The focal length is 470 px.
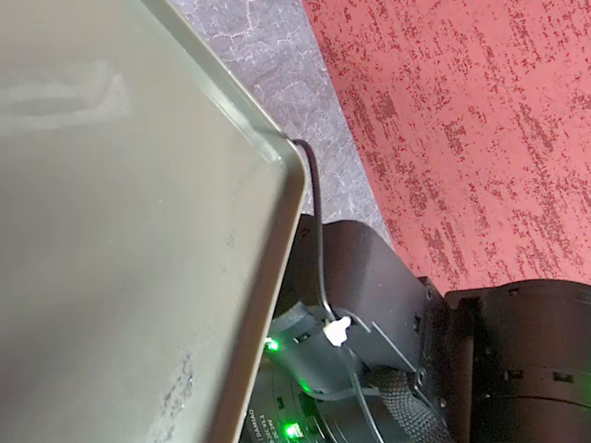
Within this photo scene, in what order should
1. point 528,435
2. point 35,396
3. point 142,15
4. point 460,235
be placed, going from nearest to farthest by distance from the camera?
point 35,396 → point 142,15 → point 528,435 → point 460,235

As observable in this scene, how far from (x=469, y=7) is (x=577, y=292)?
1.757ft

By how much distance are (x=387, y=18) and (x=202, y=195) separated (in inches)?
24.98

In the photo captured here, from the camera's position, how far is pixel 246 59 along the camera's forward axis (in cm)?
56.5

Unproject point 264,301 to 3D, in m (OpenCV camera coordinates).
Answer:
(-0.012, 0.026, 0.167)

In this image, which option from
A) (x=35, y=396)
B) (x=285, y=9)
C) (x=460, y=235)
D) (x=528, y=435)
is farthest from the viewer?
(x=460, y=235)

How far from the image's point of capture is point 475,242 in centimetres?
74.3

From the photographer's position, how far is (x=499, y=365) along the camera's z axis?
0.219 metres

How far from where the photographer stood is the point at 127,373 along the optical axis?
0.124 meters

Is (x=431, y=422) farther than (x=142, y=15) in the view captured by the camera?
Yes

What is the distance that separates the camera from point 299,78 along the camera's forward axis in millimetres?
647

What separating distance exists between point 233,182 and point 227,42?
0.416m

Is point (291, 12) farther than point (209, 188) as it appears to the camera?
Yes

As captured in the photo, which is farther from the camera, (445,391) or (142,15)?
(445,391)

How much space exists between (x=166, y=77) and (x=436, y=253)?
2.183 feet

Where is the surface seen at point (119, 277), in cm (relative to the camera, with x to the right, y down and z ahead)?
(-5.1, 1.5, 12.9)

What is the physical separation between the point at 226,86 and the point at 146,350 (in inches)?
3.85

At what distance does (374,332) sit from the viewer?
0.187 m

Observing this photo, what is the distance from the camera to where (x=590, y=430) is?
19.2 centimetres

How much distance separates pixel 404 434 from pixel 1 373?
17.5 cm

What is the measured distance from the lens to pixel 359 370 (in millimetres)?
206

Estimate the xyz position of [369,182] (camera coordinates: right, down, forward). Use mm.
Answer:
(105, -58, 796)

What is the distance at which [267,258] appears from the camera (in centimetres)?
17.9
